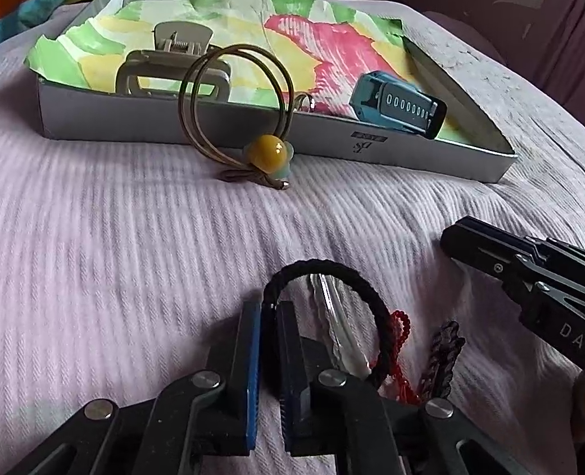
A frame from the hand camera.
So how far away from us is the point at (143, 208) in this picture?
About 13.1 centimetres from the camera.
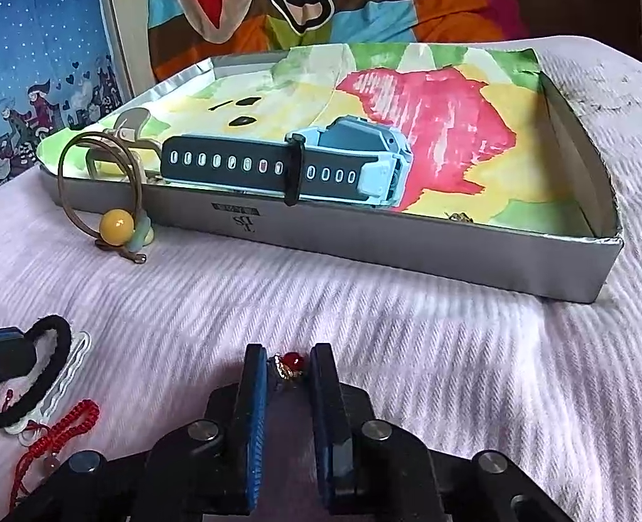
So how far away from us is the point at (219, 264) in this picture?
About 16.7 centimetres from the camera.
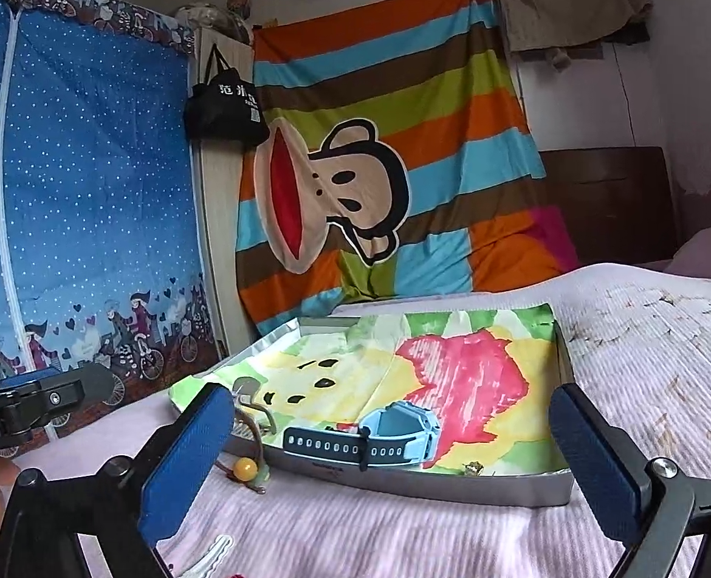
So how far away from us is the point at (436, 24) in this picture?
About 145.3 centimetres from the camera.
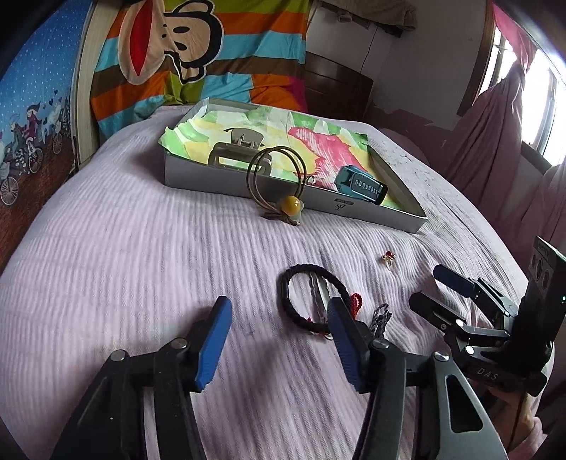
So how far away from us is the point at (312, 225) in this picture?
About 20.6 centimetres from the camera.
